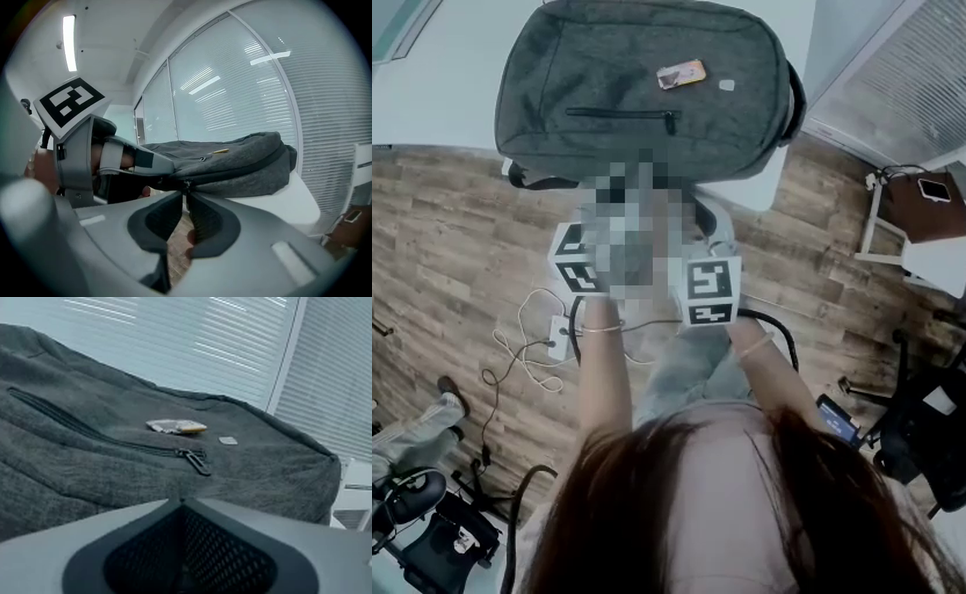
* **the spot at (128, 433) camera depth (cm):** 18.9
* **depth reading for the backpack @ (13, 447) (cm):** 8.7
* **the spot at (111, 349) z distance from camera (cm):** 62.2
